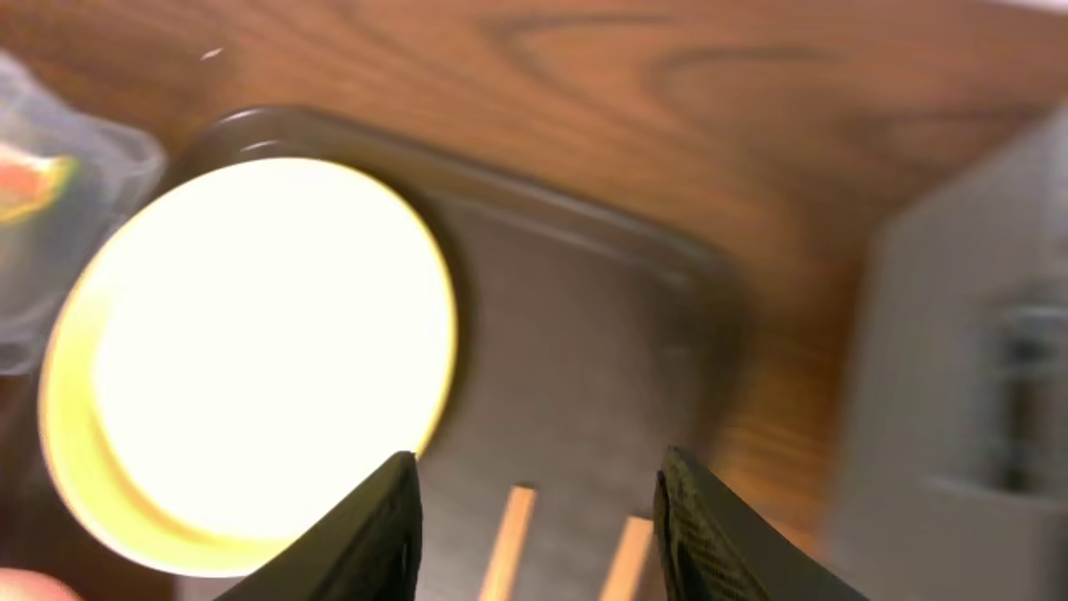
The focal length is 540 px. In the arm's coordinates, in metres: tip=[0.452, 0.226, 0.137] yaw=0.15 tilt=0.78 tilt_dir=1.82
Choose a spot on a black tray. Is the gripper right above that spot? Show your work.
Black tray: pixel (606, 311)
Spot straight below the gripper: (564, 495)
Offset right in the picture: about 0.021 m
Offset up in the picture: about 0.079 m
Picture right, in the arm's axes = (cos(yaw), sin(yaw)) = (cos(0.15), sin(0.15)) = (0.989, 0.149)
Picture up, in the arm's axes = (-sin(yaw), cos(yaw)) = (-0.149, 0.989)
Move = offset right * picture right + offset up * picture up = 0.021 * (0.989, 0.149) + 0.079 * (-0.149, 0.989) = (0.009, 0.081) m
New position = tip + move = (0.452, 0.226) + (0.009, 0.081) = (0.461, 0.307) m
Length of the move = sqrt(0.009^2 + 0.081^2) = 0.081 m
Lined up (within 0.02 m)? 0.081 >= 0.02, so no
